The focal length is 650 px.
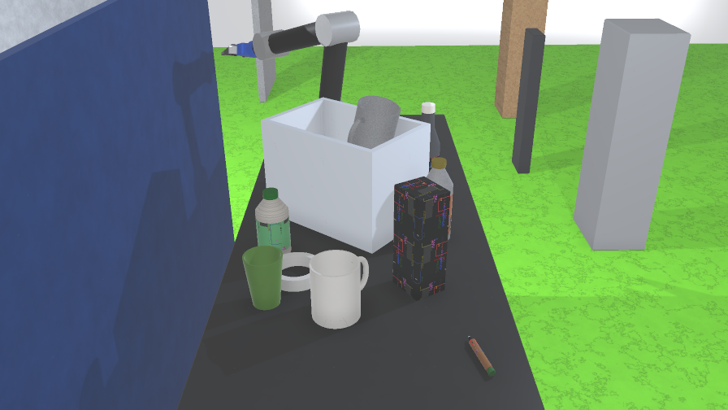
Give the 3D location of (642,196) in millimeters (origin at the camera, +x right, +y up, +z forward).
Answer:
(1080, 33, 2526)

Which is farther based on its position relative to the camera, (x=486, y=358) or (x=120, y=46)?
(x=120, y=46)

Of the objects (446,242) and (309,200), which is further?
(309,200)

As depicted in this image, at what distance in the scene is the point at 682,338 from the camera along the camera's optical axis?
214.2cm

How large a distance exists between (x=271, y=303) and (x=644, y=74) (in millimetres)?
1759

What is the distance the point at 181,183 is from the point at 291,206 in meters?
0.373

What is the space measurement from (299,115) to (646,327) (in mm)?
1454

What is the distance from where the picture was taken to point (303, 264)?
127.6 cm

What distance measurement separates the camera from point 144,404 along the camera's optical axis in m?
1.353

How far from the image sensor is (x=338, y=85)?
1599mm

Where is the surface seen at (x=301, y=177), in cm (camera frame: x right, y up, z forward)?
(-13.3, 5.7, 137.2)

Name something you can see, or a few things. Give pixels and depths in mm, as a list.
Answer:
- cup (264,275): 1108 mm
- box (420,237): 1113 mm
- bottle (273,221): 1266 mm
- mug (373,124): 1307 mm

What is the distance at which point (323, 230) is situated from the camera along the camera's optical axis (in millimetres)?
1387

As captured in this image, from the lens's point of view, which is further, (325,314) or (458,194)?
(458,194)

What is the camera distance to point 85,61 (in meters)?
1.080

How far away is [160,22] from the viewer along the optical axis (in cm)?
147.9

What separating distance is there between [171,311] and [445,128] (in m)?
0.946

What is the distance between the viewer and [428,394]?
3.156ft
